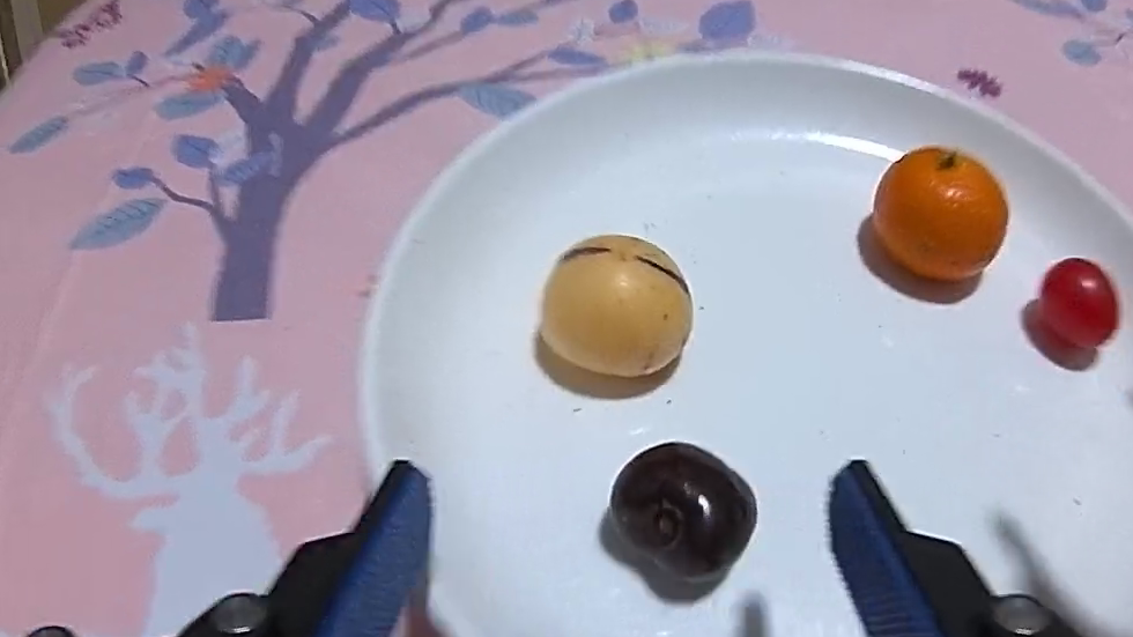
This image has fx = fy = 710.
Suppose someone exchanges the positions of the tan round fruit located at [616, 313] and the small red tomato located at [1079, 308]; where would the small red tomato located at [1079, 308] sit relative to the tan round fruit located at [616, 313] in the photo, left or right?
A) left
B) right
A) left
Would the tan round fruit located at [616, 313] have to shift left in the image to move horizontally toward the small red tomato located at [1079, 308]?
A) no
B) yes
A) no
